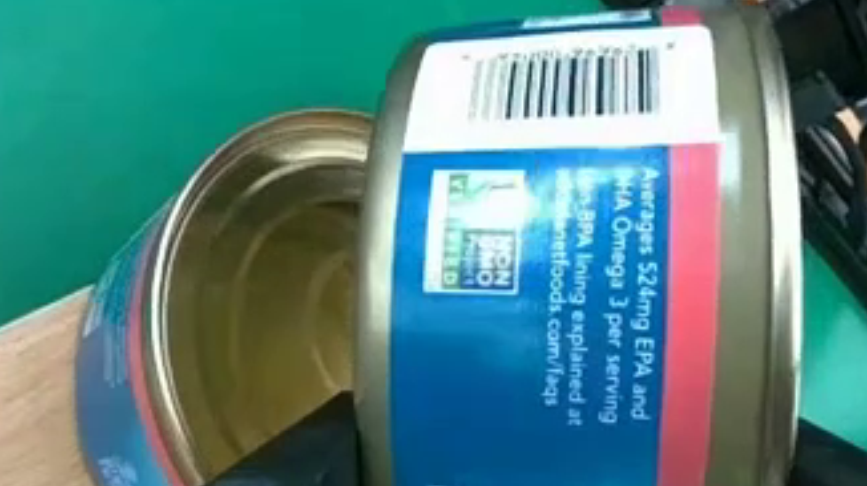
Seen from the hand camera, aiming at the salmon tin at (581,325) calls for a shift up.
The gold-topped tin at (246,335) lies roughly 4.7cm from the fingertips.
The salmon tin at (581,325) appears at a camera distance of 8.2cm.
